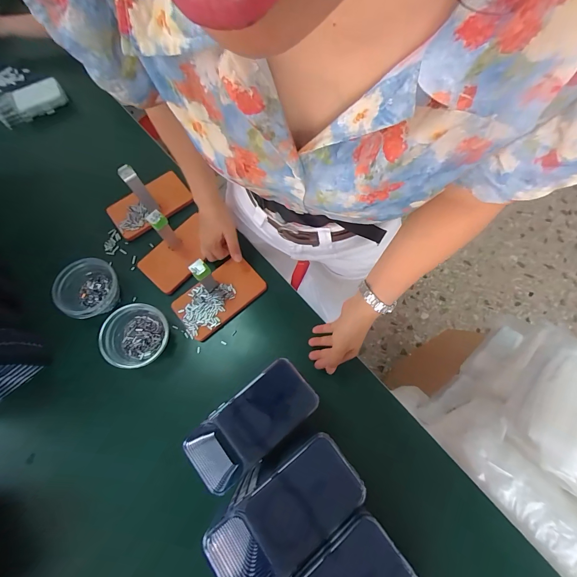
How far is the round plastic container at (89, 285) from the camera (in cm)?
59.8
